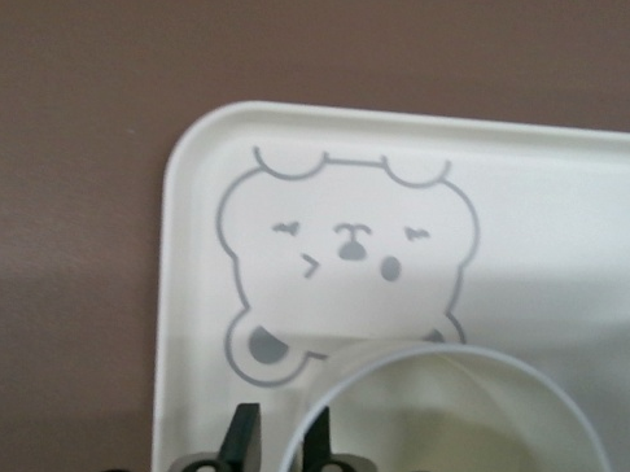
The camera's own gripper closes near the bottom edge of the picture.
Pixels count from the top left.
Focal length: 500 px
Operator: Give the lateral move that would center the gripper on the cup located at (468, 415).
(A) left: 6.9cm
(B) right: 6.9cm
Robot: B
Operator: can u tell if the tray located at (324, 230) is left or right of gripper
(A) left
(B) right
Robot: B
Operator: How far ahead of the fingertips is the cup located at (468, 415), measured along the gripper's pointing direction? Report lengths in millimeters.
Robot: 26mm
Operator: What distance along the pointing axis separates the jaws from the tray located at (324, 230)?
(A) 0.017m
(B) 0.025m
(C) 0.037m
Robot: C
